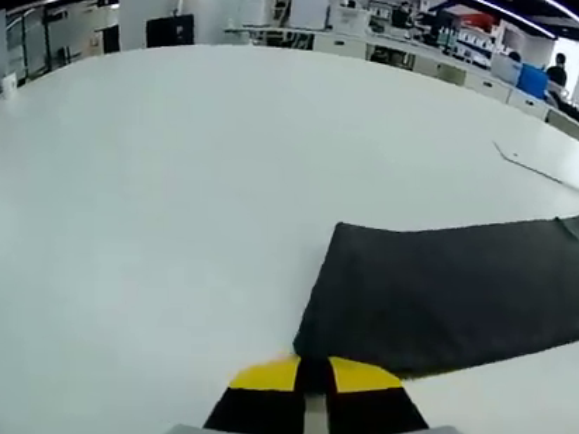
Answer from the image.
Depth estimate for the dark sleeve at (456, 291), please. No need to be exact. Answer in a sentence. From where the picture was taken, the dark sleeve at (456, 291) is about 157 mm away.
Depth estimate for the spot at (298, 228), please. No need to be exact. Answer in a sentence. From where the picture was taken, the spot at (298, 228) is about 204 mm away.
Depth estimate for the spot at (544, 360), please. No need to be exact. Answer in a sentence. From where the picture was taken, the spot at (544, 360) is about 119 mm away.
Depth estimate for the spot at (267, 278), please. No need to be exact. Answer in a sentence. From where the picture was taken, the spot at (267, 278) is about 168 mm away.
Depth estimate for the spot at (107, 101), please. No need to be exact. Answer in a sentence. From where the picture was taken, the spot at (107, 101) is about 439 mm away.
